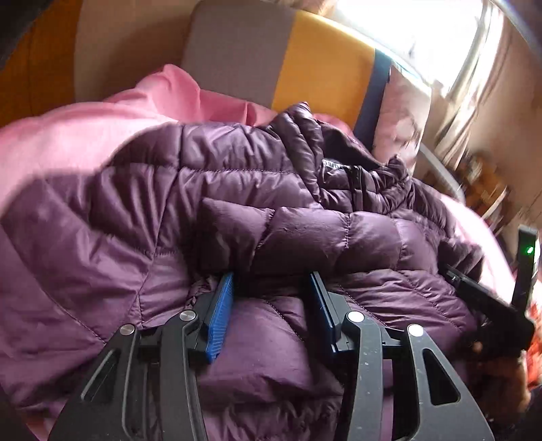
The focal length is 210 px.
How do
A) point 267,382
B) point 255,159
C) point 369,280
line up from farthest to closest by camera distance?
1. point 255,159
2. point 369,280
3. point 267,382

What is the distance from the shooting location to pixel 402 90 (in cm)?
59.3

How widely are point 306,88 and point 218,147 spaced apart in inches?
28.23

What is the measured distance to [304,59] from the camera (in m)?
0.57

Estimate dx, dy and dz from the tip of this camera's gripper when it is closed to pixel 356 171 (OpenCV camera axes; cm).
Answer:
(7.3, -8.2, 3.4)

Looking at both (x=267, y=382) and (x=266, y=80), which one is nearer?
(x=267, y=382)

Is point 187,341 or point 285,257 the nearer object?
point 187,341

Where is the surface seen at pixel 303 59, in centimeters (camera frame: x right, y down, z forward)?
(11.7, -60.3, 57.2)

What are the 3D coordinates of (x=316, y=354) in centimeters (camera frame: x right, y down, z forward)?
(2.0, 5.4, 7.6)

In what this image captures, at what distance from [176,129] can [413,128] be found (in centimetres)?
95.2

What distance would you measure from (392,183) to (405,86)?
0.79 metres

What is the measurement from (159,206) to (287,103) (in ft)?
2.43

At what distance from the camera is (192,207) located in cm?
10.3

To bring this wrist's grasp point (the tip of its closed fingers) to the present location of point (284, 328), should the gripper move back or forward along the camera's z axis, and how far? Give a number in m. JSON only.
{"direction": "back", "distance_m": 0.044}

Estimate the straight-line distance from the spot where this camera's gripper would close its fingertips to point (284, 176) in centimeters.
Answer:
6.7

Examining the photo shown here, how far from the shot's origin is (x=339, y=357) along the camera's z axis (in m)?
0.06

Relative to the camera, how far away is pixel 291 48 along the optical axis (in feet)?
1.77

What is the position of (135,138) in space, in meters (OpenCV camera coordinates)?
(-0.092, -0.059, 0.111)

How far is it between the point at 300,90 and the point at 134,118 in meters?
0.63

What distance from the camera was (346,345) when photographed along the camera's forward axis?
6.3 centimetres

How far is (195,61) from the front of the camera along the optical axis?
51.6cm

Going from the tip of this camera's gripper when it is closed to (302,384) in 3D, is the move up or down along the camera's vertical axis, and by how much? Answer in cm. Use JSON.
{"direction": "down", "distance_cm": 2.5}

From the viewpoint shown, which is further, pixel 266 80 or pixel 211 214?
pixel 266 80

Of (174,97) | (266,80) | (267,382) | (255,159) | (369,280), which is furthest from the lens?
(266,80)

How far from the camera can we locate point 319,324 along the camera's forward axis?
0.270ft

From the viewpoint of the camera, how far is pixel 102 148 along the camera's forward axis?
15.1 centimetres
